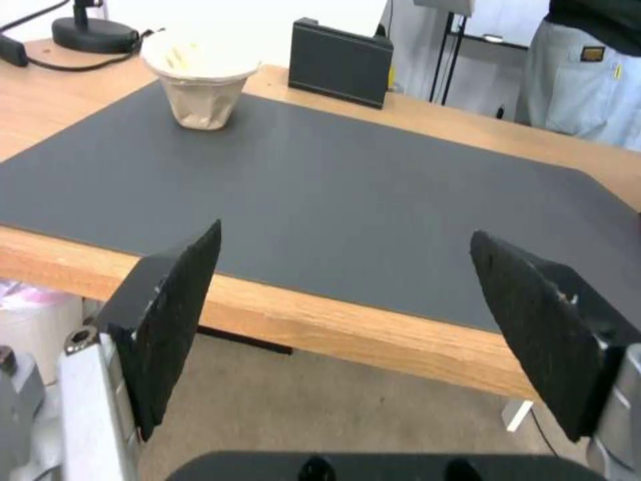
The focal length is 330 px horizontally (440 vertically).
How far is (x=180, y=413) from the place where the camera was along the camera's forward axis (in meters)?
1.06

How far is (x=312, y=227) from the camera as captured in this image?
1.021 feet

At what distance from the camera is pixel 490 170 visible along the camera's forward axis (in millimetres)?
495

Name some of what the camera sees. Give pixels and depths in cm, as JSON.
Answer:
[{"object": "dark grey mat", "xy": [347, 201], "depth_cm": 35.5}]

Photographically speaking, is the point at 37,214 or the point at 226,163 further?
the point at 226,163

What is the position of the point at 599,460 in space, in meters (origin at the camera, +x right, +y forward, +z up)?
(0.065, 0.076, -0.038)

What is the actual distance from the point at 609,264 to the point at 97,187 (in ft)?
1.65

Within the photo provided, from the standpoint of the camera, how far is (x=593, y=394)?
0.08 meters

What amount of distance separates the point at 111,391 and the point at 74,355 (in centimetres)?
1.2

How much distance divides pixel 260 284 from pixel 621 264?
1.223ft

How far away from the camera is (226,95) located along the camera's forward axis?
1.268ft

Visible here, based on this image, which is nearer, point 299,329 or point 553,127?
point 299,329

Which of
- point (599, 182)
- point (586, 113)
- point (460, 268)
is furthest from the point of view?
point (586, 113)

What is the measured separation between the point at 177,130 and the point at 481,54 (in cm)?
293.5

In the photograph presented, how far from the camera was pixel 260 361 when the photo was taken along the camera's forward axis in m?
1.26

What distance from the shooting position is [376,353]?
0.24 meters

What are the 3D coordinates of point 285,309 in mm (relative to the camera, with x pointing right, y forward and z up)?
(-25, 237, -35)

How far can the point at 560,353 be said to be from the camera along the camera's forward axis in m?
0.08
